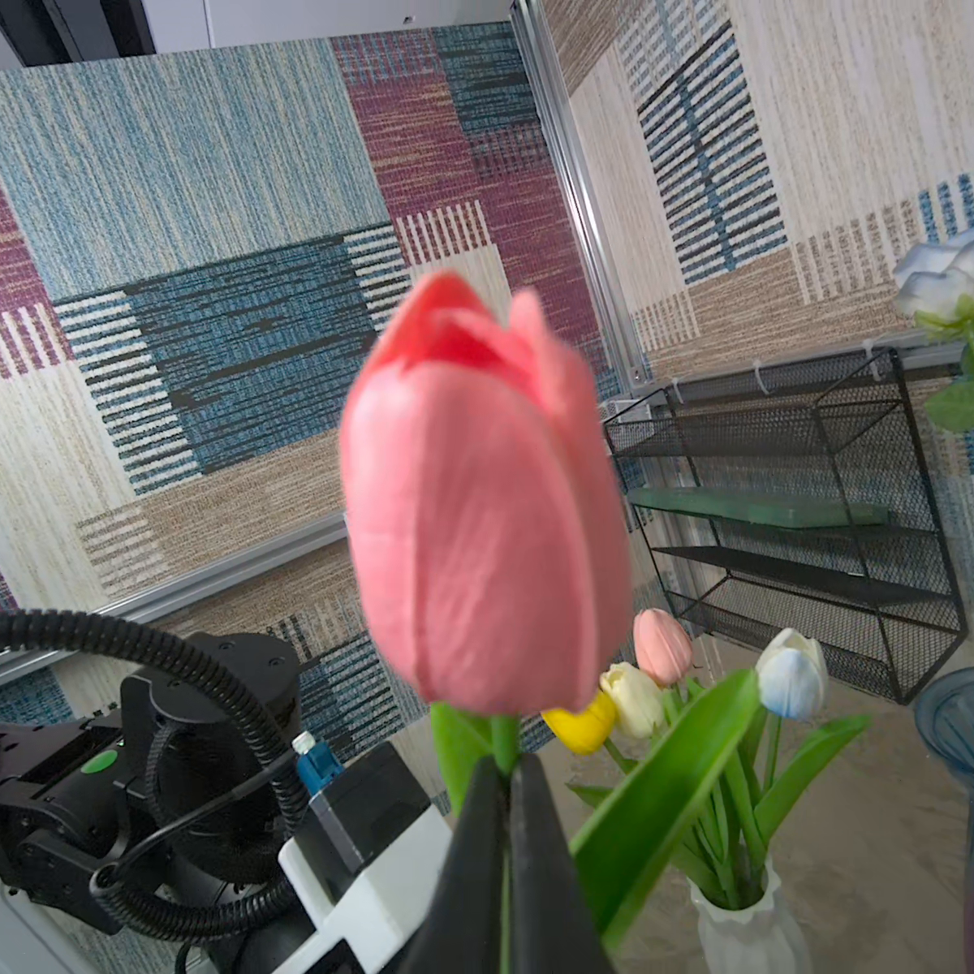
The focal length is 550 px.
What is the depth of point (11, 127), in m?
0.573
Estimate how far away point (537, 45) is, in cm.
79.1
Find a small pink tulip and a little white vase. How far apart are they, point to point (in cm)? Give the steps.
Small pink tulip: pixel (663, 647), depth ≈ 31.7 cm
Little white vase: pixel (744, 927), depth ≈ 29.9 cm
Gap in the image plane ≈ 14.3 cm
Depth gap = 31.7 - 29.9 = 1.8 cm
Straight-line distance = √(gap in the image plane² + depth gap²) = √(14.3² + 1.8²) = 14.4 cm
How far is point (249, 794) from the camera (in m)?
0.242
